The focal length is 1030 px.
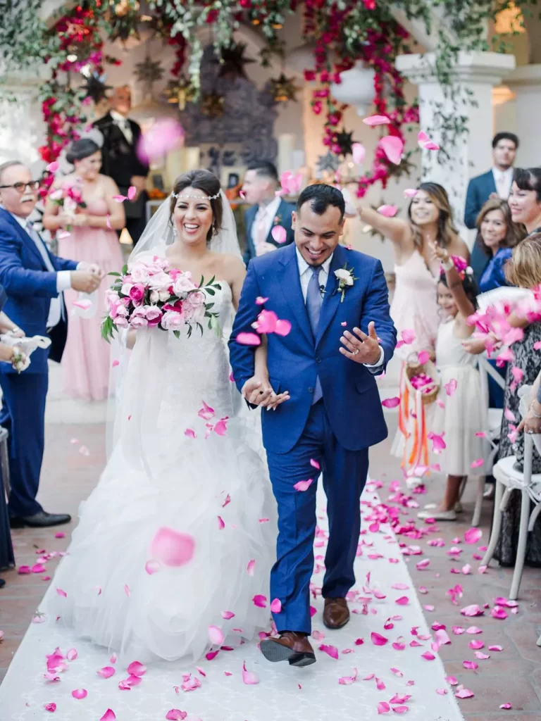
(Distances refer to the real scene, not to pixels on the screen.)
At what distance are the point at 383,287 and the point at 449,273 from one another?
1.56m

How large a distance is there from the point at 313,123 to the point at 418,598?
7.58 metres

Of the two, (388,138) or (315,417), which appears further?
(388,138)

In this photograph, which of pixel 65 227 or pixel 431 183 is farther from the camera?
pixel 65 227

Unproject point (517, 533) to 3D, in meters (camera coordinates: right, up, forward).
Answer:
(1.19, -0.83, 4.97)

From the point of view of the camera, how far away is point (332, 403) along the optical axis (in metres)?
3.90

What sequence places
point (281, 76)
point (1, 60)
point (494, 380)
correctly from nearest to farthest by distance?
point (494, 380), point (1, 60), point (281, 76)

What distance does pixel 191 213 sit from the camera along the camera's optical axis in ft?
14.5

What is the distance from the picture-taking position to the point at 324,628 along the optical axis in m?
4.29

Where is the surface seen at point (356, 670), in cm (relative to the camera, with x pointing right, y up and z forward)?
(32, -115, 385)

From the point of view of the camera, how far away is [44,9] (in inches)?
323

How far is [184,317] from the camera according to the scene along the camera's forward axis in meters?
4.10

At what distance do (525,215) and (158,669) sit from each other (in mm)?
2866

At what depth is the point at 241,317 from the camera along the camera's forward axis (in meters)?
3.99

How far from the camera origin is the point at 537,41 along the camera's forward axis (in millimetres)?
10211

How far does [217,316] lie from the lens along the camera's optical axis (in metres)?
4.45

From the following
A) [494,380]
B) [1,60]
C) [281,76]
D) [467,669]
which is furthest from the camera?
[281,76]

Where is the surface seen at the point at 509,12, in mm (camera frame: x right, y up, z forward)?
(2160, 3147, 9344)

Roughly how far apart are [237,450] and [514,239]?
2351 mm

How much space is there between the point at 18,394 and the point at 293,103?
672 cm

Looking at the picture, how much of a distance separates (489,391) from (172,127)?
6155 millimetres

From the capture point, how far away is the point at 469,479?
6.55 metres

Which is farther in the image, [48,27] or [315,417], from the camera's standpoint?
[48,27]
